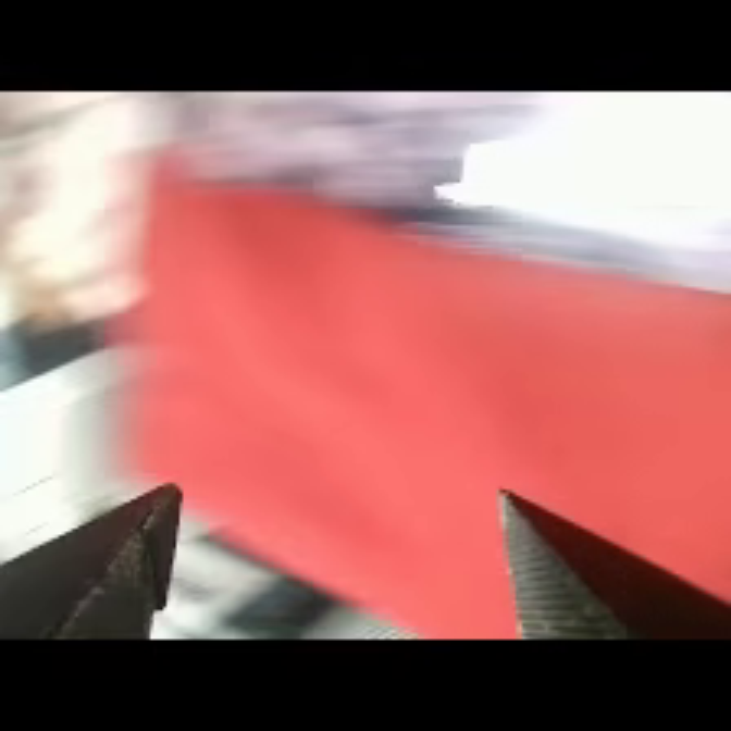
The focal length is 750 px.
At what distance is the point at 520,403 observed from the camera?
268mm

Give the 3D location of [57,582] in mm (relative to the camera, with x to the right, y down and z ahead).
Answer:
(-39, 26, 111)

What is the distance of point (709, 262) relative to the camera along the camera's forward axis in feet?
0.675

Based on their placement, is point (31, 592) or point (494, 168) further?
point (494, 168)

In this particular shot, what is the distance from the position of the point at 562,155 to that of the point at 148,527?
165 mm

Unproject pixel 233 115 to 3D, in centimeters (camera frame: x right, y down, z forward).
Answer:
(-3.6, -12.3, 31.6)

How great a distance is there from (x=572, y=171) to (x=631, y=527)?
12.1cm

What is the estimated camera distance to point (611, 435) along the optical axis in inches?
9.77

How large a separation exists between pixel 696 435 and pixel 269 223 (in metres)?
0.185

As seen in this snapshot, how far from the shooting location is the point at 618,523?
0.261 m

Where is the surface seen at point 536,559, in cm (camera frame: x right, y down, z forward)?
(4.2, 2.9, 14.3)

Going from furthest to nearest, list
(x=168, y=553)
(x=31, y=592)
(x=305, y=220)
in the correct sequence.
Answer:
(x=305, y=220) > (x=168, y=553) > (x=31, y=592)

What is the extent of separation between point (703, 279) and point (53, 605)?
18.8cm

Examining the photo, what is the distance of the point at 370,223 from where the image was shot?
0.283 meters

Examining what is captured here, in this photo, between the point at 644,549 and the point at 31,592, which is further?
the point at 644,549

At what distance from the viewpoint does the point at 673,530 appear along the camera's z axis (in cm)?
24.8

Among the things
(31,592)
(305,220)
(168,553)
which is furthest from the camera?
(305,220)

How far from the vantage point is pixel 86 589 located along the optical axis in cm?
11.7

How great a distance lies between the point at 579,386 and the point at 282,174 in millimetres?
147

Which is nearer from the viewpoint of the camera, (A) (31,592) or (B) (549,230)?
(A) (31,592)

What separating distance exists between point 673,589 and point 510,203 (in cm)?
15.6

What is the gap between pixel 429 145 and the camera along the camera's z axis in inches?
9.95

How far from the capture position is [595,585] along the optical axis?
4.71 inches
